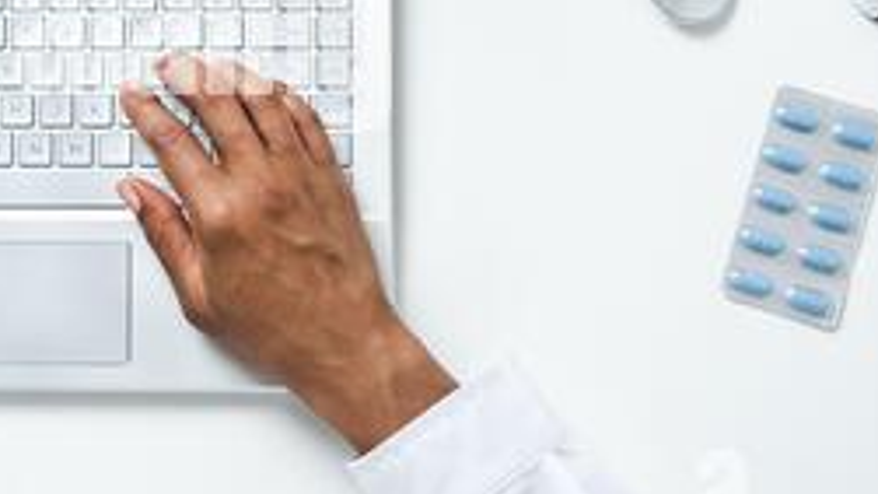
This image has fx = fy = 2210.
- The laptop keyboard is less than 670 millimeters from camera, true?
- no
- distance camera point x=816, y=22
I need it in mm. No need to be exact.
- about 1145 millimeters
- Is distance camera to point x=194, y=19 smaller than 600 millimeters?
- no
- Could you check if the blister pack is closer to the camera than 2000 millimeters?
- yes
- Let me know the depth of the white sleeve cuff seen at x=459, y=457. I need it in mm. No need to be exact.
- about 1076 millimeters
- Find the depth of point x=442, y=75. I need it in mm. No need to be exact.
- about 1139 millimeters
